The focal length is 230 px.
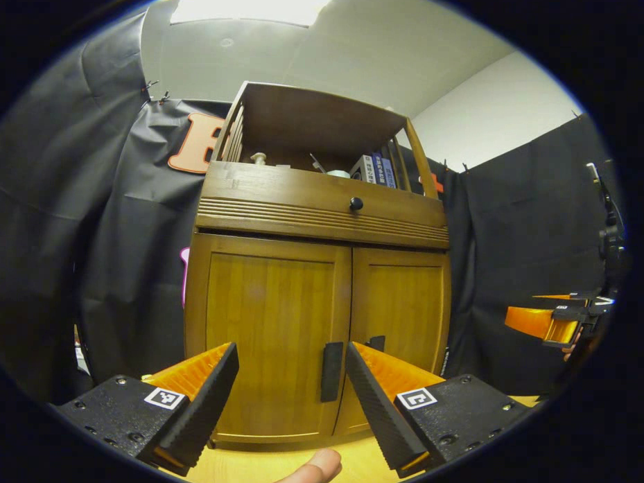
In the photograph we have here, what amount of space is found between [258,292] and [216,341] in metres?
0.12

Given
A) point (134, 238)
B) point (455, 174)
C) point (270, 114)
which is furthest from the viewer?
point (455, 174)

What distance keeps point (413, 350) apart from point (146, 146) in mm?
1108

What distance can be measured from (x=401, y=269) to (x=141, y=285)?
0.74m

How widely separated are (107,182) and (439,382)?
0.86 meters

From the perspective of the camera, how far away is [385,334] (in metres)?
0.38

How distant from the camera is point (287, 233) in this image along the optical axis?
1.137ft

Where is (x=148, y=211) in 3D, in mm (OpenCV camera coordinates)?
(-572, -118, 565)

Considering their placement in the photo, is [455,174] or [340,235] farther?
[455,174]

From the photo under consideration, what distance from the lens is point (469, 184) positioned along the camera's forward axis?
1.03 metres

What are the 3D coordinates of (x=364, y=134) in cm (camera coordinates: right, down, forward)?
(16.8, -44.6, 72.2)

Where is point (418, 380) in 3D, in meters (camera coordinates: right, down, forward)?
(0.054, 0.081, 0.087)

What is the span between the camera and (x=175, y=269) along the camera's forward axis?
61.5cm

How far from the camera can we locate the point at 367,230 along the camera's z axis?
1.286ft

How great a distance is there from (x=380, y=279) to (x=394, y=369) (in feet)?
1.00

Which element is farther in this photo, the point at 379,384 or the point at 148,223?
the point at 148,223

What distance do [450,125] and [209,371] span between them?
2.04 meters

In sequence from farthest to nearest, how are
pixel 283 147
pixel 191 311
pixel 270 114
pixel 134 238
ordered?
pixel 283 147 > pixel 270 114 > pixel 134 238 > pixel 191 311

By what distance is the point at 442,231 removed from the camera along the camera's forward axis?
0.46 meters

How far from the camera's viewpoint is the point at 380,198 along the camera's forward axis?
0.42m

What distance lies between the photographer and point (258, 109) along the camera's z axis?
0.59 metres

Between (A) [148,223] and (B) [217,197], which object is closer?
(B) [217,197]

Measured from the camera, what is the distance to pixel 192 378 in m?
0.08
